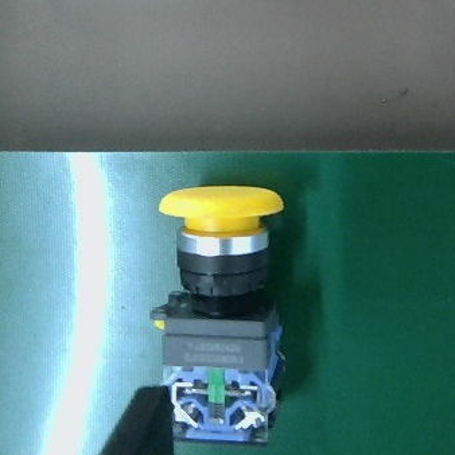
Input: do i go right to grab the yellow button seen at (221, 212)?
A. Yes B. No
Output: B.
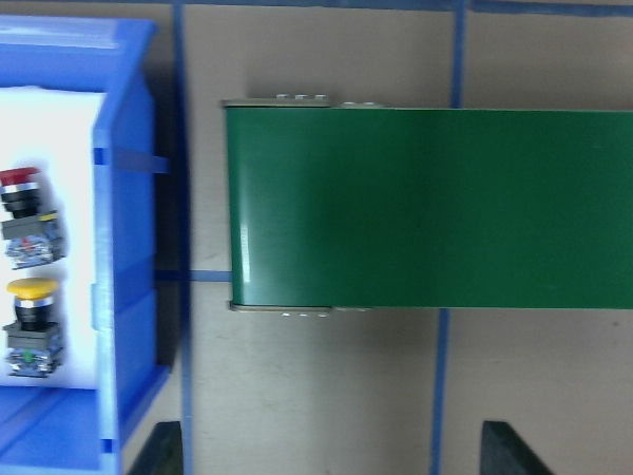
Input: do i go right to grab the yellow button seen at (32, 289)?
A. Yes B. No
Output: B.
